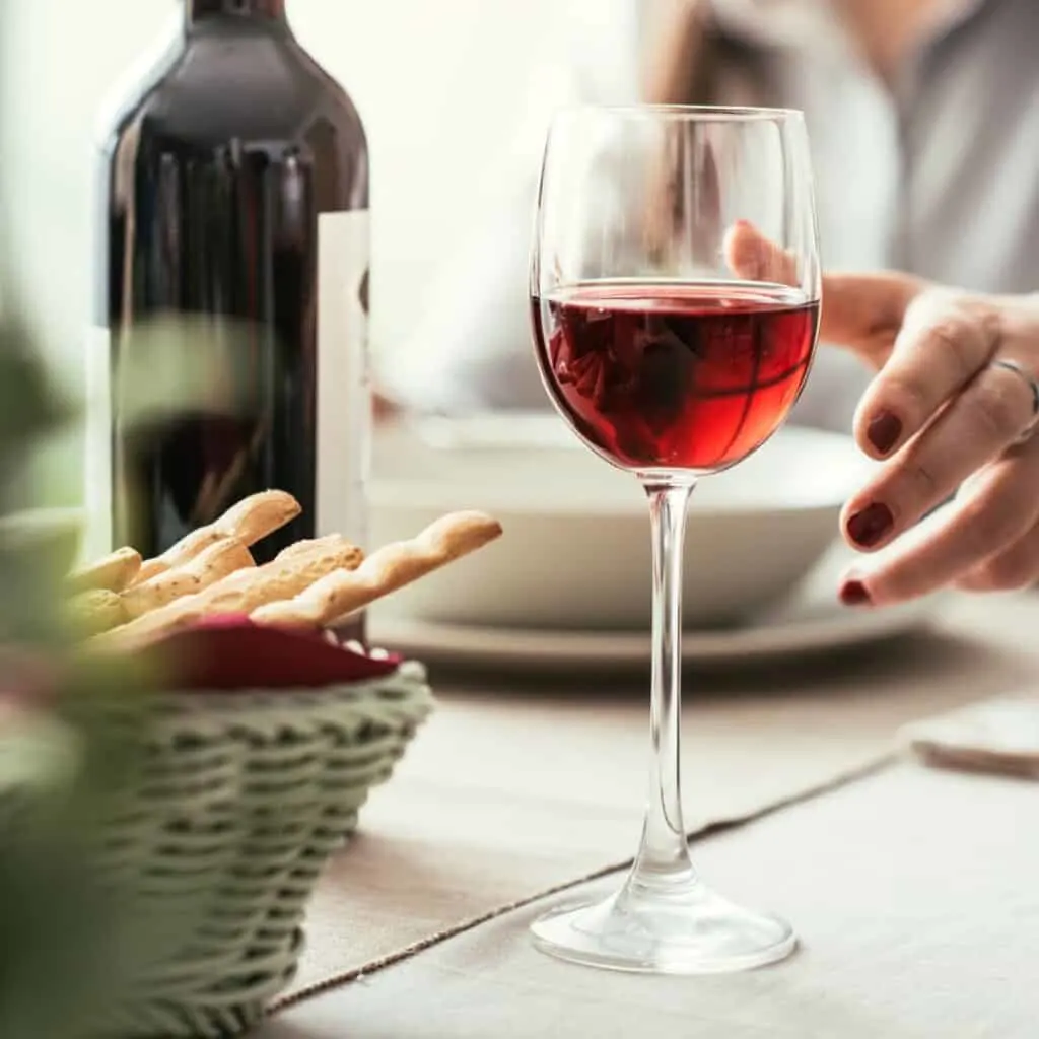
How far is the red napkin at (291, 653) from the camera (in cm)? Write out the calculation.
Edge pixels: (153, 656), (399, 657)
Physical span ≈ 5.0 cm
Span in the image = √((399 − 153)² + (657 − 656)²) = 246 px
Focal length ≈ 3540 px
Depth = focal length × physical span ÷ span in the image = 3540 × 5.0 ÷ 246 = 72.0 cm
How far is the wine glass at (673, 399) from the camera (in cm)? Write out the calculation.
Edge pixels: (673, 104), (673, 971)
Physical span ≈ 21.1 cm
Span in the image = 971 − 104 = 867 px
Depth = focal length × physical span ÷ span in the image = 3540 × 21.1 ÷ 867 = 86.2 cm
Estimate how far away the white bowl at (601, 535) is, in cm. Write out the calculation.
Edge pixels: (367, 516), (839, 532)
Physical span ≈ 15.0 cm
Span in the image = √((839 − 367)² + (532 − 516)²) = 472 px
Depth = focal length × physical span ÷ span in the image = 3540 × 15.0 ÷ 472 = 112.5 cm
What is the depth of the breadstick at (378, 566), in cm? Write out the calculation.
Edge pixels: (272, 624), (492, 518)
Physical span ≈ 5.3 cm
Span in the image = √((492 − 272)² + (624 − 518)²) = 244 px
Depth = focal length × physical span ÷ span in the image = 3540 × 5.3 ÷ 244 = 76.9 cm
